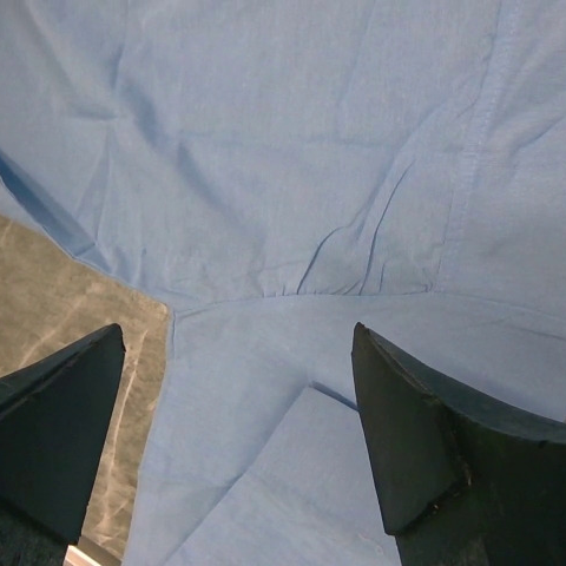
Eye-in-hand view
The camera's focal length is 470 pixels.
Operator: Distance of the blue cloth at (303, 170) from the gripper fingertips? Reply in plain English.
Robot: It measures 12.7 centimeters.
